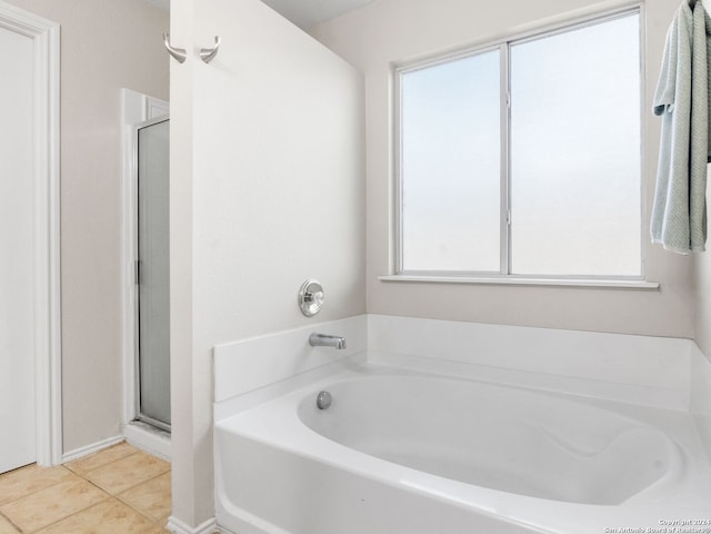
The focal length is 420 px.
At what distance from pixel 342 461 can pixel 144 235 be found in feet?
5.67

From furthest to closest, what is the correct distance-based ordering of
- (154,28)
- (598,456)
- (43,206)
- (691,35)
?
(154,28) > (43,206) > (598,456) > (691,35)

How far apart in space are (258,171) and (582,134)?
1454 mm

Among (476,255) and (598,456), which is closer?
(598,456)

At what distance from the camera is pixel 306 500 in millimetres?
1276

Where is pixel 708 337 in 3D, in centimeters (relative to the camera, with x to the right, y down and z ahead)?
(112, 22, 132)

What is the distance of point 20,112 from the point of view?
76.4 inches

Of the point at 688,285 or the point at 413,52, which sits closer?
the point at 688,285

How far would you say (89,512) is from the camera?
5.41ft

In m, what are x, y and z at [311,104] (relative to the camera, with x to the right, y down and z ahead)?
(-0.21, -0.78, 2.02)

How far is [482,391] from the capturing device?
1896 mm

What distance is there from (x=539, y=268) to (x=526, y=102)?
807 mm

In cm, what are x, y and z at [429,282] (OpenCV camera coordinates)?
(39, 8, 222)

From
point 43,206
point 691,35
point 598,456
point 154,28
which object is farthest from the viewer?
point 154,28

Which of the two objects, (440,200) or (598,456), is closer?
(598,456)

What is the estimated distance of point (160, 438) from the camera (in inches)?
83.4

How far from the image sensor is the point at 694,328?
1.61 m

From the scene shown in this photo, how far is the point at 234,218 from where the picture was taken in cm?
161

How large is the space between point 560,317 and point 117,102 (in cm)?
251

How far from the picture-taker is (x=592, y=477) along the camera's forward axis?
5.11 ft

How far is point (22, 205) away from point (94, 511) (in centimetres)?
138

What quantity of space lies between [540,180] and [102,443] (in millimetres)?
2591

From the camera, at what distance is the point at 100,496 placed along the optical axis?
1.75 meters
